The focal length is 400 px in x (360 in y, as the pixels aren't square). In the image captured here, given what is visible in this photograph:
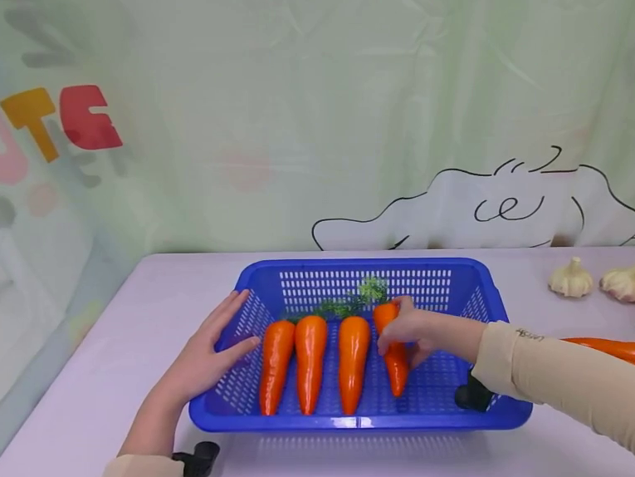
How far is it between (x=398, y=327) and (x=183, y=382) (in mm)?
226

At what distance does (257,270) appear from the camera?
1.911ft

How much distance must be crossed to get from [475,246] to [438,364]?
298 millimetres

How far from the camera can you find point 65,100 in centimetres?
60.8

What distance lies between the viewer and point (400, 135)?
0.563 m

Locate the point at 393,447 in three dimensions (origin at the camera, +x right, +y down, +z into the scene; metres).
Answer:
(0.087, 0.267, 0.439)

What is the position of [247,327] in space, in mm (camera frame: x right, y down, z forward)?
(-90, 129, 536)

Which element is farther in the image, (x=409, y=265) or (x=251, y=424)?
(x=409, y=265)

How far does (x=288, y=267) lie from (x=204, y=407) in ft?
0.768

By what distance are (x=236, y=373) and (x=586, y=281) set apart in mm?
532

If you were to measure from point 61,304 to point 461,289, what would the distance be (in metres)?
0.559

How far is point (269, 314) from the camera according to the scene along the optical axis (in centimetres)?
59.6

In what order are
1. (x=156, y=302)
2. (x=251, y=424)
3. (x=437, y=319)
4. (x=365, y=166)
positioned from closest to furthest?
(x=437, y=319), (x=251, y=424), (x=365, y=166), (x=156, y=302)

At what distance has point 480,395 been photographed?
365 millimetres

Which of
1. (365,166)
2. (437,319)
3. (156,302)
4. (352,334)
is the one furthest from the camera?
(156,302)

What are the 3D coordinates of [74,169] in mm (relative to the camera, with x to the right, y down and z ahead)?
(-344, -108, 636)

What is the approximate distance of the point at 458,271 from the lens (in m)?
0.539

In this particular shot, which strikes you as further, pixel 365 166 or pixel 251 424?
pixel 365 166

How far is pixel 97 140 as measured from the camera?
26.68 inches

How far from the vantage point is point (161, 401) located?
1.300 ft

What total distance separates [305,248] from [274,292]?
0.591 ft

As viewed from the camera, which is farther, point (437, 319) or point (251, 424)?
point (251, 424)

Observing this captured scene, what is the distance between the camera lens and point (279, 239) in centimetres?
76.9
